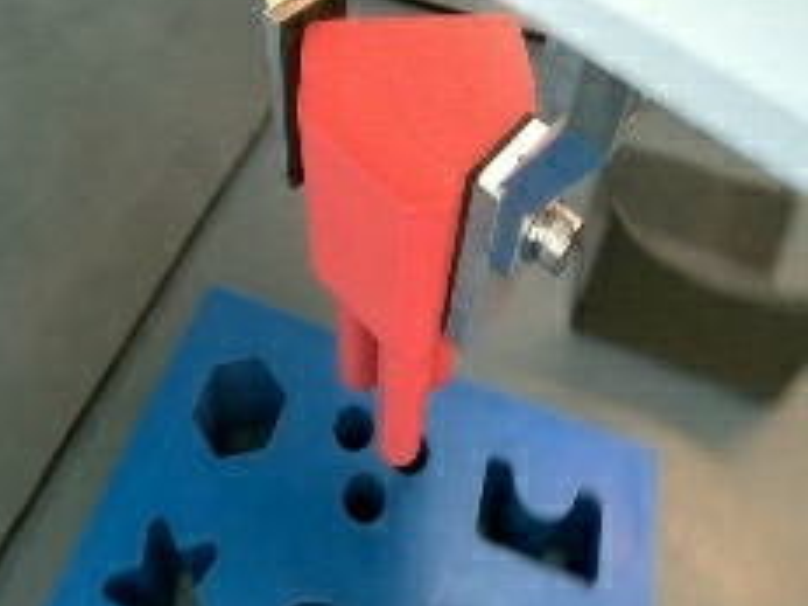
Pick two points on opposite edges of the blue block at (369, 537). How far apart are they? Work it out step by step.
Real size ≈ 24.1 cm
Opposite edges: (85, 537), (652, 537)
Size in the image = 652 - 85 = 567 px
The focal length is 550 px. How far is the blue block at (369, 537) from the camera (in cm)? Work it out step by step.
Distance from the camera = focal length * real size / size in the image = 550 * 24.1 / 567 = 23.4 cm
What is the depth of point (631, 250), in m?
0.293
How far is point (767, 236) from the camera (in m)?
0.353
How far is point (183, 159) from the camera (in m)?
0.369
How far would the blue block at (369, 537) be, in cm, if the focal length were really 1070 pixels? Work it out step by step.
Distance from the camera = focal length * real size / size in the image = 1070 * 24.1 / 567 = 45.5 cm
